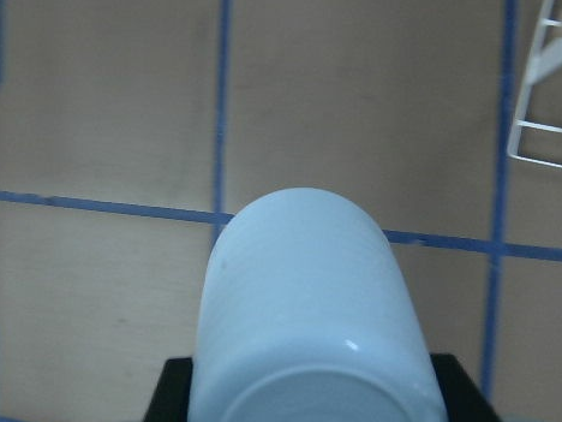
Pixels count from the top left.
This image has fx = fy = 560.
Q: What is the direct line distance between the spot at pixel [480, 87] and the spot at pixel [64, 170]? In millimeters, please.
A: 393
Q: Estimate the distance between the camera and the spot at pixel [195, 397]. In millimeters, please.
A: 123
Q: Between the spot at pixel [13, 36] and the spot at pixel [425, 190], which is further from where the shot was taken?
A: spot at pixel [13, 36]
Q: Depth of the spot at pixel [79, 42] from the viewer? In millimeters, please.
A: 533
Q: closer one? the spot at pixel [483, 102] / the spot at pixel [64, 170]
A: spot at pixel [483, 102]
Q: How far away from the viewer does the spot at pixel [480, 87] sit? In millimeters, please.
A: 445
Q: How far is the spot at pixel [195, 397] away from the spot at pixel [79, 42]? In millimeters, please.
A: 491
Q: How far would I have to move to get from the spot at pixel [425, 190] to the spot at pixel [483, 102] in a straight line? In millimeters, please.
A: 83
